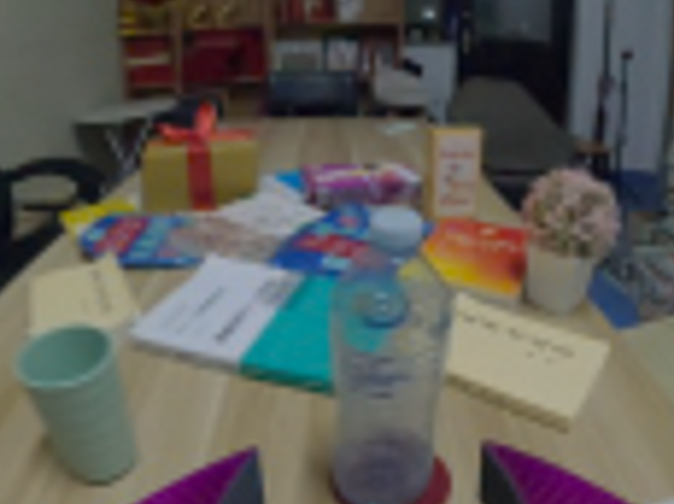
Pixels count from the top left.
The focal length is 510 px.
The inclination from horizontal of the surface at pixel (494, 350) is 3°.
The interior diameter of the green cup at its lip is 7.5 cm.
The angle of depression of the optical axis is 24°.
